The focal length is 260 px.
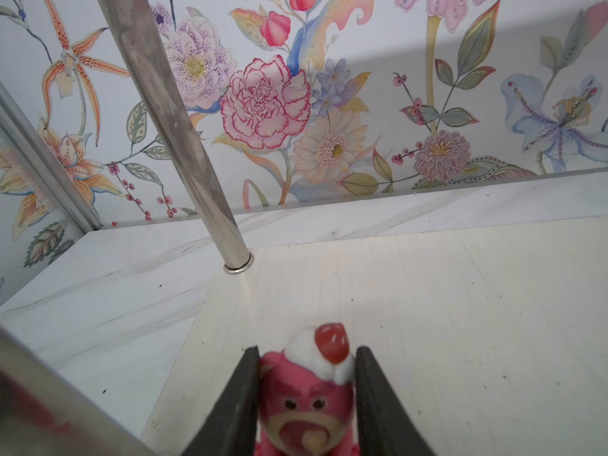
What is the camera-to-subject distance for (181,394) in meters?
0.17

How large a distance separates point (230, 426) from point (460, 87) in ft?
1.55

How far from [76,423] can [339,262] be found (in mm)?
185

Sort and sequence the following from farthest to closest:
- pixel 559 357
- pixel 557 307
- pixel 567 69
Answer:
1. pixel 567 69
2. pixel 557 307
3. pixel 559 357

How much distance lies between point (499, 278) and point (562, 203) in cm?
24.9

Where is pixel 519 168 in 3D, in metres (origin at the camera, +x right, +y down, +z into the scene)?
(0.365, -0.095, 0.426)

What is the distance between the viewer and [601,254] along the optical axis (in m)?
0.19

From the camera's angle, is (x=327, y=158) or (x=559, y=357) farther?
(x=327, y=158)

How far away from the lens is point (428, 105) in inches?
15.50

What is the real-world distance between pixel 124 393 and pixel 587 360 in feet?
1.17

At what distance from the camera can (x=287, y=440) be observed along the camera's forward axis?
8.9 centimetres

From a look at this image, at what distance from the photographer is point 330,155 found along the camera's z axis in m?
0.45

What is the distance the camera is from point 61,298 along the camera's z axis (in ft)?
1.25

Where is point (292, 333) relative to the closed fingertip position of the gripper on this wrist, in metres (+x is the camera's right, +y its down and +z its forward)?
(-0.008, 0.027, 0.095)

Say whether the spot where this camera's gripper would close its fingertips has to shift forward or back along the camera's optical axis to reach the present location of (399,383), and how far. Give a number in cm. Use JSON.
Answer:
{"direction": "forward", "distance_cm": 5.7}

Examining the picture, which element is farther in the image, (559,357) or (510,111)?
(510,111)

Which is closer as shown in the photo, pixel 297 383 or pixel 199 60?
pixel 297 383

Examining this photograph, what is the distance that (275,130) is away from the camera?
0.43 m

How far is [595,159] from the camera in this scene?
0.40 metres

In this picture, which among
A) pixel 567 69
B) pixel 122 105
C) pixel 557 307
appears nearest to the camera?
pixel 557 307

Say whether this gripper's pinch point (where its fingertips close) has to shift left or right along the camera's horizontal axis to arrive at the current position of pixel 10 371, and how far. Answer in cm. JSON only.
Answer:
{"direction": "left", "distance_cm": 9.1}

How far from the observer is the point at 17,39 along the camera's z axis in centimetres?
38.4

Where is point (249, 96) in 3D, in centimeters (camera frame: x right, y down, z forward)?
(-8.9, -20.2, 40.8)

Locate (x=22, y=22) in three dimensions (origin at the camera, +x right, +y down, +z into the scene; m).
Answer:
(-0.425, -0.291, 0.371)

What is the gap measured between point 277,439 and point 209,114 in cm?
44.8

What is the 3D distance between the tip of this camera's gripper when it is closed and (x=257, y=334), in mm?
109

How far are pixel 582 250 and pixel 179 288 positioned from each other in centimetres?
41.7
